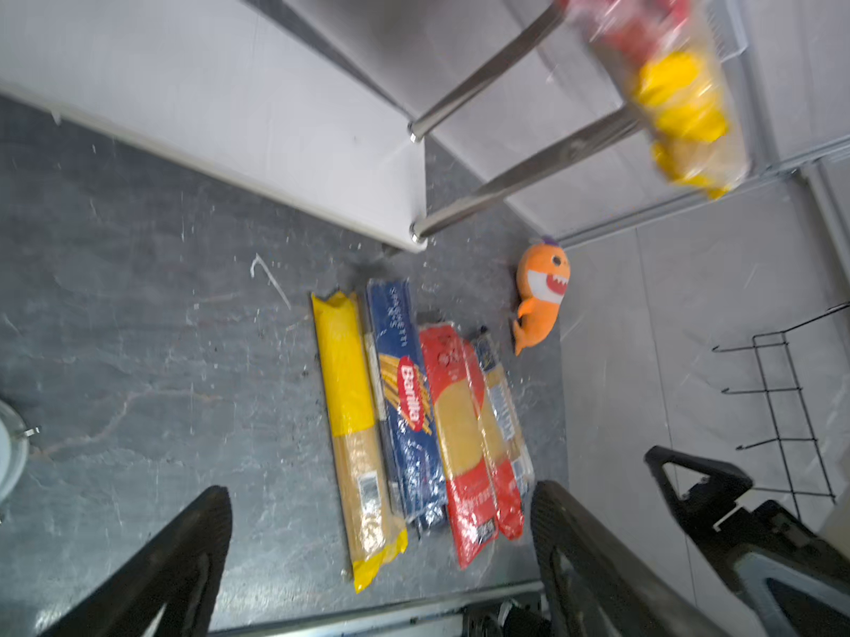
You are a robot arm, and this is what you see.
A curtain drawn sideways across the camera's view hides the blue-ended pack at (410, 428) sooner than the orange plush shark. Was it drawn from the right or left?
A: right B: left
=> B
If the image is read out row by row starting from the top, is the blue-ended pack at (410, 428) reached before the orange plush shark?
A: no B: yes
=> A
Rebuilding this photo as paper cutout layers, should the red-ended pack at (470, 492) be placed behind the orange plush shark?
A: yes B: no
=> B
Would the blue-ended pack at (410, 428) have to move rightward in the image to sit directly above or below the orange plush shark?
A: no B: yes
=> B
